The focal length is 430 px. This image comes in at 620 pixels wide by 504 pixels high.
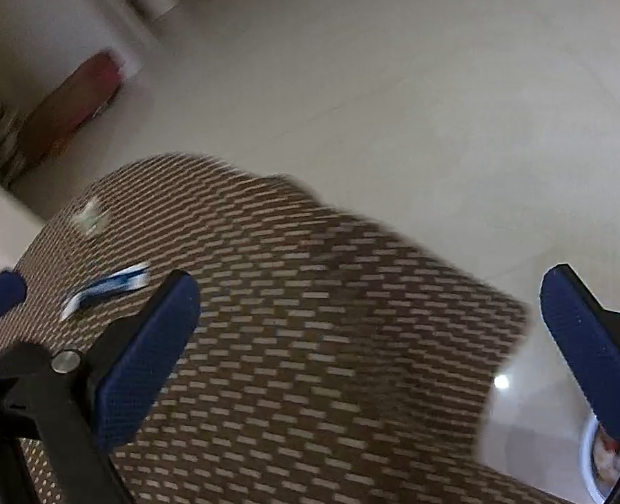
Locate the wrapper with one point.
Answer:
[105, 288]

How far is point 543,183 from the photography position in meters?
0.937

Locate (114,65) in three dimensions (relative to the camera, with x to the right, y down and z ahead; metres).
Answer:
(-1.585, -1.345, 2.858)

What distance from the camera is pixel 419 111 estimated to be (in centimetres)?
127.1

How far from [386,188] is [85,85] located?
2683 mm

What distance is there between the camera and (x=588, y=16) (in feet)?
3.457

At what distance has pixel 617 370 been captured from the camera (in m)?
0.070

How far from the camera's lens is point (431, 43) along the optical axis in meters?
1.398

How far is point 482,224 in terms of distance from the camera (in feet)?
3.234

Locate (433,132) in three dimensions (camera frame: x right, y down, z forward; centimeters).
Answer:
(36.8, -35.2, 120.0)

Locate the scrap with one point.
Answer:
(92,217)

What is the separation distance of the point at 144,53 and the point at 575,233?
3367 millimetres

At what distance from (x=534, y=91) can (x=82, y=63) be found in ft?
10.815

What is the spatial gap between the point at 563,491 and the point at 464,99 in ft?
3.681

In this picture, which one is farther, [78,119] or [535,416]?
[78,119]

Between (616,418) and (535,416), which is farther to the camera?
(535,416)

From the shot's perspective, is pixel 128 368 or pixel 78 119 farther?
pixel 78 119

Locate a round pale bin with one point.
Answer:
(592, 475)

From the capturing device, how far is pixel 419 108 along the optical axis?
127.4 centimetres

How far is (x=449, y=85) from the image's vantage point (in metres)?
1.251
